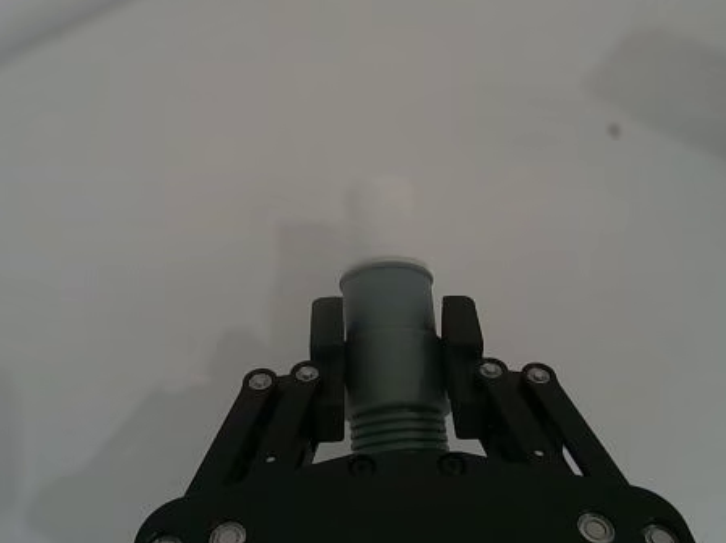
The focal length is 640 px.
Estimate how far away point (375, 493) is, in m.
0.105
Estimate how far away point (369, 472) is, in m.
0.111
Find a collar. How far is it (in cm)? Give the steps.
Position in the image: (388, 301)
Edges: (346, 358), (436, 352)
Size in pixels = √((436 - 346)² + (358 - 352)²) = 90 px
Real size ≈ 2.3 cm
Depth = focal length × real size / size in pixels = 640 × 2.3 / 90 = 16.4 cm
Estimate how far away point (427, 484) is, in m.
0.107
